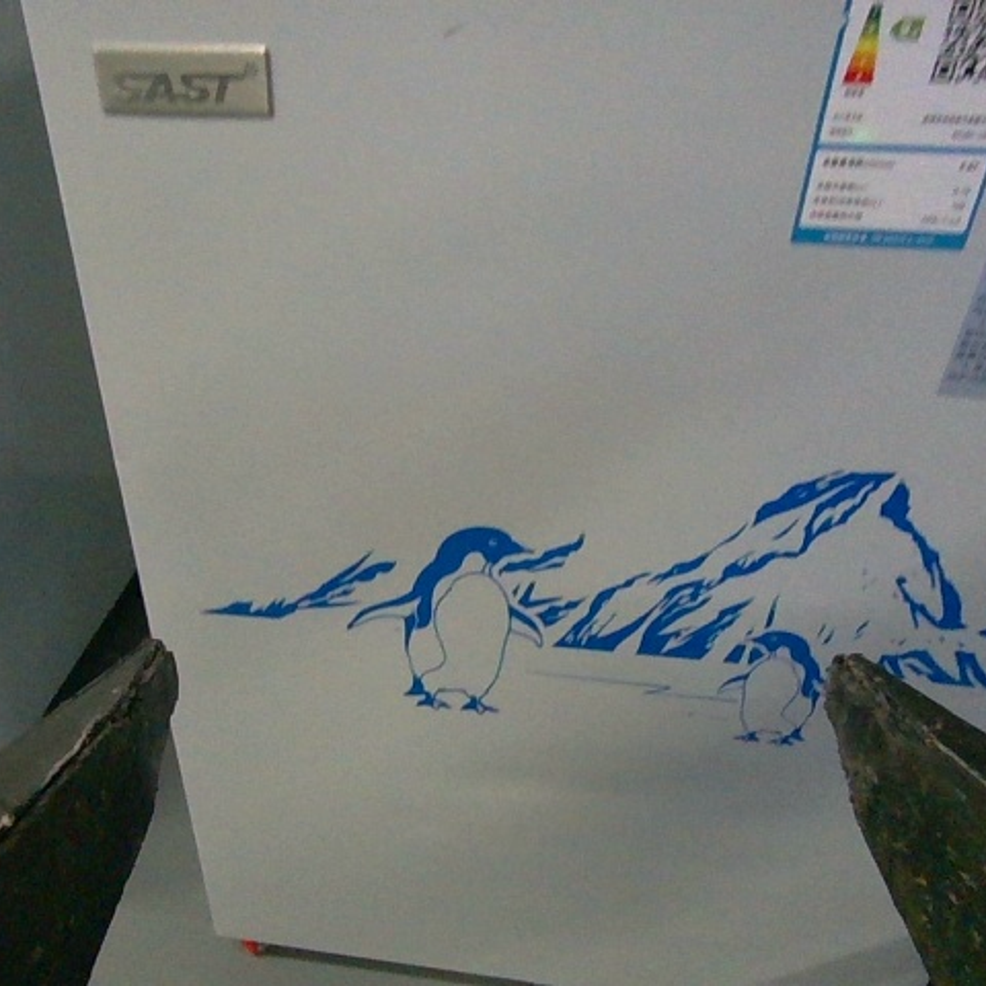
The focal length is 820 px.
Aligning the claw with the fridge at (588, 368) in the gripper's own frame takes 6.2 centimeters to the right and 5.8 centimeters down.
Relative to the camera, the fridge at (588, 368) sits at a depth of 35.6 centimeters.
